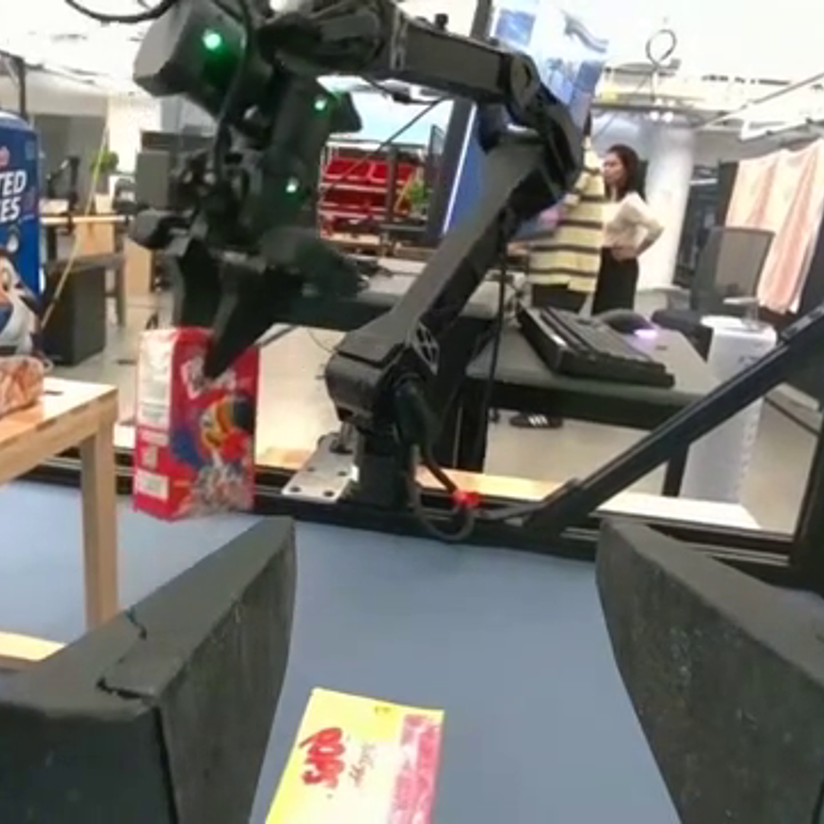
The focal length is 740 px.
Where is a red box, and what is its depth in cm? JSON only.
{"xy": [195, 456], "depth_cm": 48.8}
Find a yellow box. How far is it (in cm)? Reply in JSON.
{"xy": [358, 779], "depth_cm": 19.1}
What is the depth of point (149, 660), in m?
0.06
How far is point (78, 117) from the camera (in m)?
4.43
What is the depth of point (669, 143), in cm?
387.4
